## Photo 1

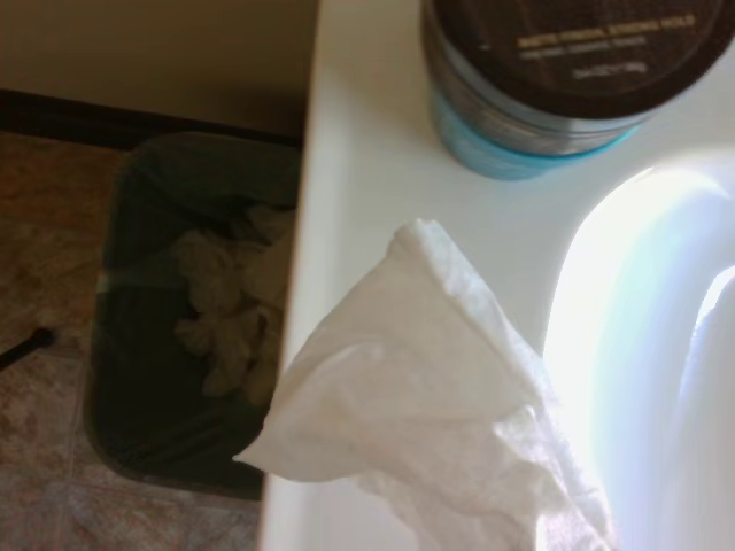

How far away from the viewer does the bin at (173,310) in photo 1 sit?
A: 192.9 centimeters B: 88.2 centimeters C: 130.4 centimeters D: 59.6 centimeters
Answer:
B
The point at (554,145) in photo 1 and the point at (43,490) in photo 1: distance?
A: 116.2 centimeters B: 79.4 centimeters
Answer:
A
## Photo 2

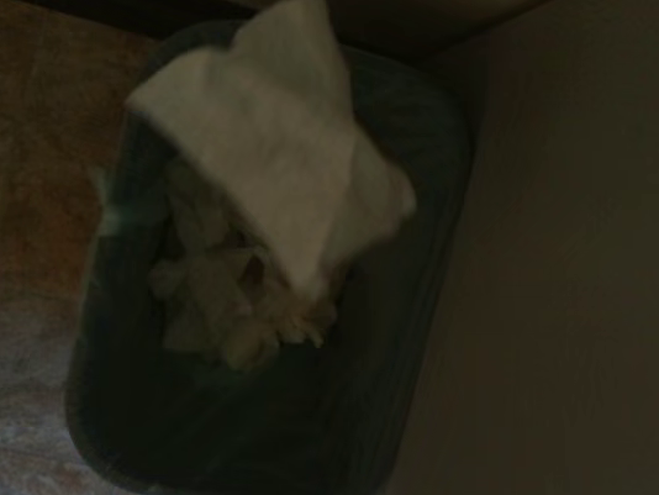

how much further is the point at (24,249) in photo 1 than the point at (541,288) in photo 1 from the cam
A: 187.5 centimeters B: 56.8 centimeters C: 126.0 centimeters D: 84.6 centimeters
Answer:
D
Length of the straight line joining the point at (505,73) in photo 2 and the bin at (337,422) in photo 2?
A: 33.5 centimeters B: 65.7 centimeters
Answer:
A
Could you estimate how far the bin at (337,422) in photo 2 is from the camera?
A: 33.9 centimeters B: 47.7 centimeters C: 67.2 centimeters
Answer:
C
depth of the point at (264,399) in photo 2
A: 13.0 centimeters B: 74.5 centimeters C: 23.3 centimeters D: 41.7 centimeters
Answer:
B
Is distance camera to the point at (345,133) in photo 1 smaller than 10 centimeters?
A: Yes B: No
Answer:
B
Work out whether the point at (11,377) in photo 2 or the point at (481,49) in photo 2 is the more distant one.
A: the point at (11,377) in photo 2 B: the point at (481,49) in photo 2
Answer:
A
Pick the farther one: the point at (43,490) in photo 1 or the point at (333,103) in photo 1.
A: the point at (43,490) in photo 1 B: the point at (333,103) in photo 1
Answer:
A
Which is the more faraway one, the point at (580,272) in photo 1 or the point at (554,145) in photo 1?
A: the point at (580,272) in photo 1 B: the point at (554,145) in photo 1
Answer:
A
